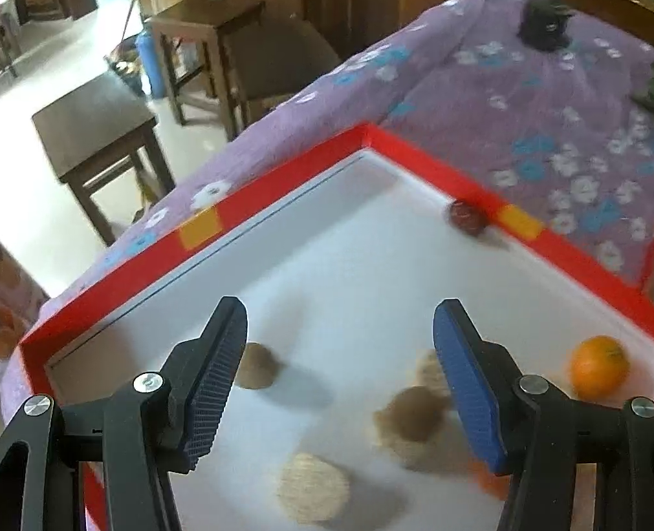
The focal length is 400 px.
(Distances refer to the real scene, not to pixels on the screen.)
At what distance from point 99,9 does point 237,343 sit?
3.78 meters

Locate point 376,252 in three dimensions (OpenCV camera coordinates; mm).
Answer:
(29, -7, 230)

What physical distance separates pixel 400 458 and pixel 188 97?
1.61m

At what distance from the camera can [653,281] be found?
0.685 feet

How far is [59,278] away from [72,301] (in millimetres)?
1154

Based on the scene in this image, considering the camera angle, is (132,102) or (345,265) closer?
(345,265)

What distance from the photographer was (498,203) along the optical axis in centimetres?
22.1

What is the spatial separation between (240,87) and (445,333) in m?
0.91

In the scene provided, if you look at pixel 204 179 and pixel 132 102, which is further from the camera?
pixel 132 102

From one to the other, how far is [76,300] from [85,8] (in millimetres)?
3729

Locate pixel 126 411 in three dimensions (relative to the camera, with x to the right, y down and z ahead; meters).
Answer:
(-0.040, 0.031, 0.070)

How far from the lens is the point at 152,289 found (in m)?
0.21

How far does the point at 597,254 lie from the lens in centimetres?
23.3

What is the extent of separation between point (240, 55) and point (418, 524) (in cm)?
109.8

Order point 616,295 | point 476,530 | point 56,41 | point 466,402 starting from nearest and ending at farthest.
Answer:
point 466,402, point 476,530, point 616,295, point 56,41

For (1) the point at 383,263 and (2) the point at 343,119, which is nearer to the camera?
(1) the point at 383,263

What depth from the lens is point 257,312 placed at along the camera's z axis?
208mm

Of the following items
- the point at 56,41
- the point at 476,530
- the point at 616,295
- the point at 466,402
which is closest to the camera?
the point at 466,402

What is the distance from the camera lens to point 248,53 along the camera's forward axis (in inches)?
38.17

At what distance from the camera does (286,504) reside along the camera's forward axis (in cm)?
13.8

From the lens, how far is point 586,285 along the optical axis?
202mm

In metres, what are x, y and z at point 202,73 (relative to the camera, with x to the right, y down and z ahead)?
(-0.541, -0.799, 1.492)

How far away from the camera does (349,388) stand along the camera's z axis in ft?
0.60
